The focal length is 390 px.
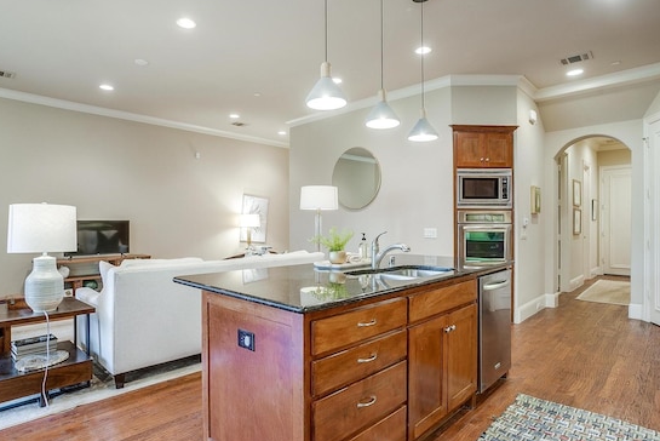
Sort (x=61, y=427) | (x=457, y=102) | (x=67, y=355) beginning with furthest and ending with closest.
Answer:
(x=457, y=102) → (x=67, y=355) → (x=61, y=427)

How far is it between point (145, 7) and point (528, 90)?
4519mm

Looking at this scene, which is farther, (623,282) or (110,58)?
(623,282)

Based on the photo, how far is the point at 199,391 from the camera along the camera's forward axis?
278 cm

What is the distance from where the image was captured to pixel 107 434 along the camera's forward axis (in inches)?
86.1

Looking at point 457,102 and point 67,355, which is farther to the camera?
point 457,102

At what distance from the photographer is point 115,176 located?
19.6 ft

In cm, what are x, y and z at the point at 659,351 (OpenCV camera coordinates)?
(314, 126, 380)

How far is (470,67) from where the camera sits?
4.50 meters

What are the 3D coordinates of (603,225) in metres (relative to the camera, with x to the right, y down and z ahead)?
(6.23, 0.14, 9.13)

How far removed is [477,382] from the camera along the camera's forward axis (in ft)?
8.55

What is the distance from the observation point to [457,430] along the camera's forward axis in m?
2.33

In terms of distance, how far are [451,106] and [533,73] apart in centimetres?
100

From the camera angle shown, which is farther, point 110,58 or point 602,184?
point 602,184

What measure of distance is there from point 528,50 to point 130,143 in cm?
568

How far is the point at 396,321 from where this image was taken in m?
1.87

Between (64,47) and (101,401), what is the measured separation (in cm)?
336

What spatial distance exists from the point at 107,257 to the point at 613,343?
21.2 feet

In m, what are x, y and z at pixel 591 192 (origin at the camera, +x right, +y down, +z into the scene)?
(5.60, -0.60, 8.58)

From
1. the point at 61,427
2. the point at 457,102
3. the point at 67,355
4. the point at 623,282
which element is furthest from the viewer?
the point at 623,282

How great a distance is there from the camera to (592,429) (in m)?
2.35

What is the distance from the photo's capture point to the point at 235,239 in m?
7.64

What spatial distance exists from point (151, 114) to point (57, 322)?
3.45m
